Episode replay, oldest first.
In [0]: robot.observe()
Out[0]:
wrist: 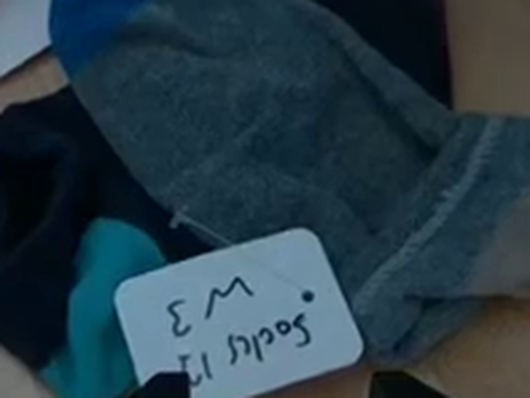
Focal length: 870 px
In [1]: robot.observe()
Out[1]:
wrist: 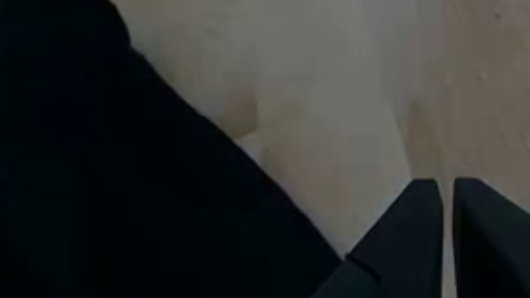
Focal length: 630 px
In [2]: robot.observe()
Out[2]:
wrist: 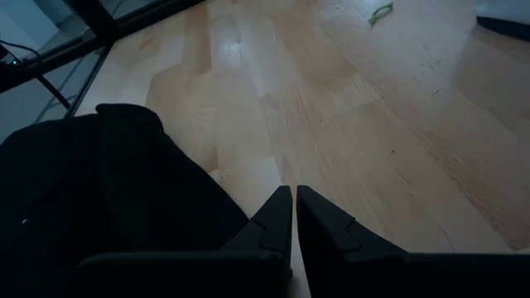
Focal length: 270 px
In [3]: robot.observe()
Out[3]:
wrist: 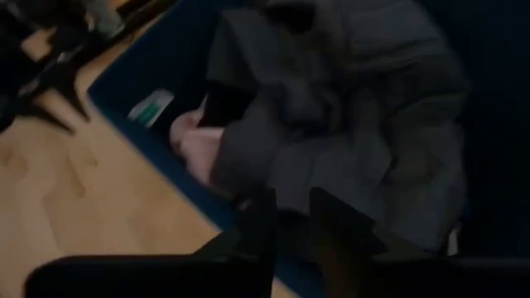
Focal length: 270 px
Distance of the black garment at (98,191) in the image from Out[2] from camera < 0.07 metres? no
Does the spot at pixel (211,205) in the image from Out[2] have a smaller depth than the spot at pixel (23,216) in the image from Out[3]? yes
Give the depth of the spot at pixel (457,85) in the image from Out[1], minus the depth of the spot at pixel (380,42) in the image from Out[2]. -0.064 metres
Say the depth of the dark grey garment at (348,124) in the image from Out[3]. 0.261 metres
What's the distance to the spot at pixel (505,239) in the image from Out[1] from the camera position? 0.076 metres
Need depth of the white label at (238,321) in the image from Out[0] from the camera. 0.201 metres
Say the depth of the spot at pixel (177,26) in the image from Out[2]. 0.462 metres
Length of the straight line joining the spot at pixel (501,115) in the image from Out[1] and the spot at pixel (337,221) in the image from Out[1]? 0.053 metres
